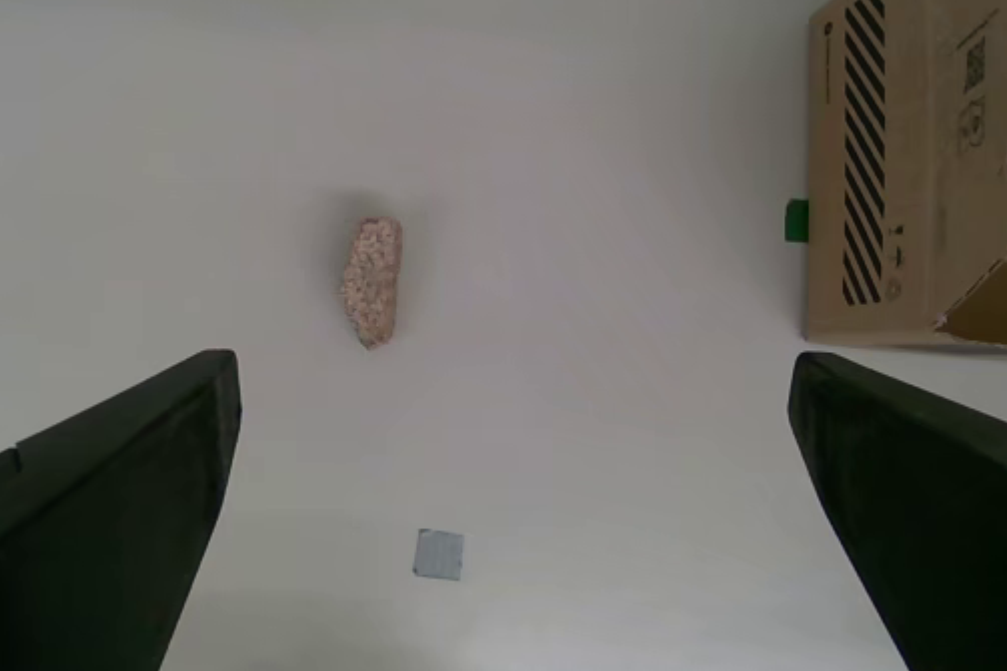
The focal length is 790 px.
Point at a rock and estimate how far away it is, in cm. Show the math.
Location: (369, 289)
Endpoints: (364, 345), (376, 219)
Span in pixels = √((376 - 364)² + (345 - 219)²) = 127 px
Real span ≈ 6.7 cm
Distance = focal length · real span / span in pixels = 790 · 6.7 / 127 = 41.7 cm
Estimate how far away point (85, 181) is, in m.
0.428
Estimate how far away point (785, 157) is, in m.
0.461
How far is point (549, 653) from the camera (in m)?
0.420
